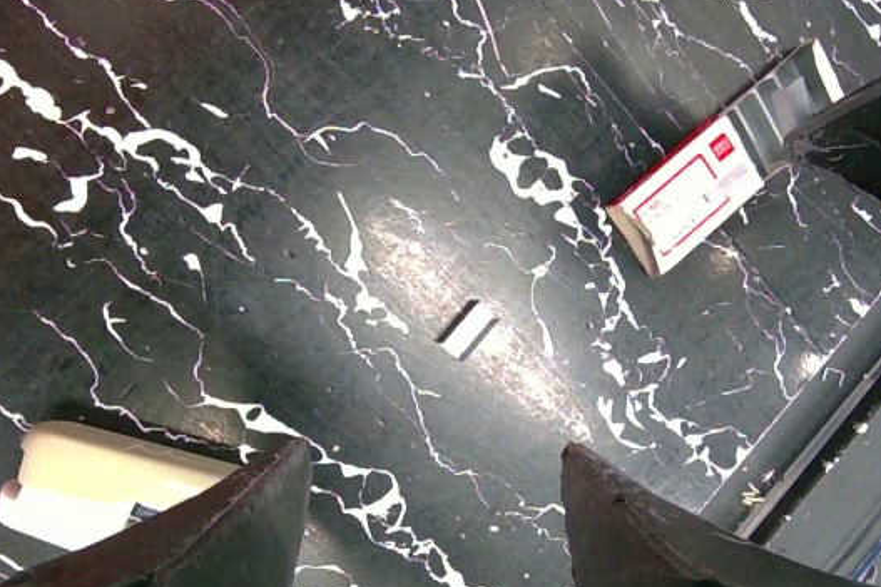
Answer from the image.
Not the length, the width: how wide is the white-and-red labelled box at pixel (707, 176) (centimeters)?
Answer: 4.0 cm
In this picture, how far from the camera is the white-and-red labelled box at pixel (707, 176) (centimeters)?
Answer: 29.5 cm
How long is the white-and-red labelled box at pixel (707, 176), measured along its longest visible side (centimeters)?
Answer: 7.0 cm
